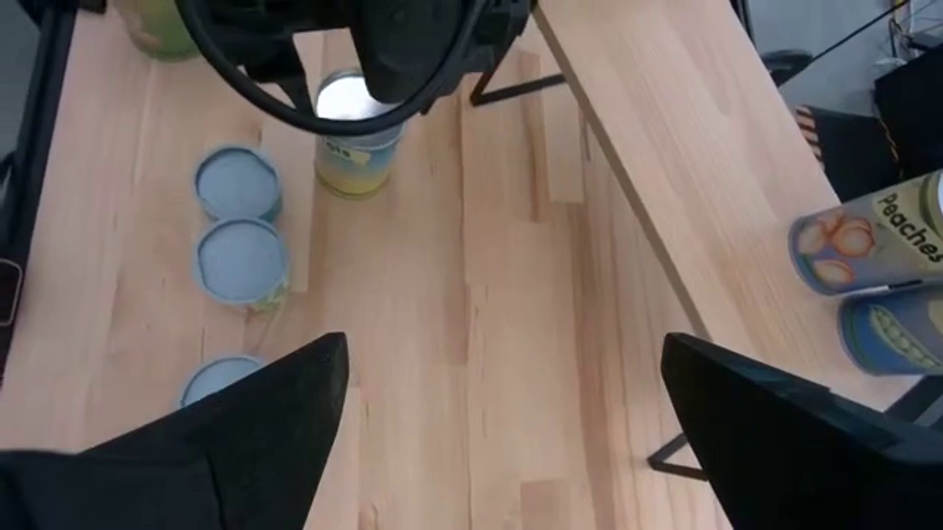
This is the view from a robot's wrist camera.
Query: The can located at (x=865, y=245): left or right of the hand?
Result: Right, I think.
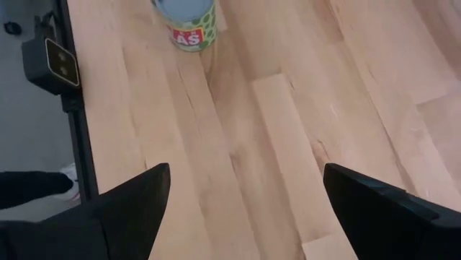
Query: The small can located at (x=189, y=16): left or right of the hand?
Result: Left, I think.
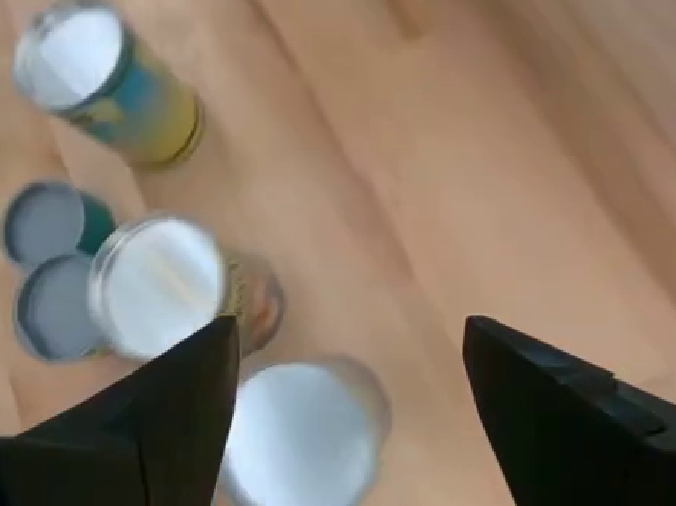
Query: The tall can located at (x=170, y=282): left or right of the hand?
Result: Left, I think.
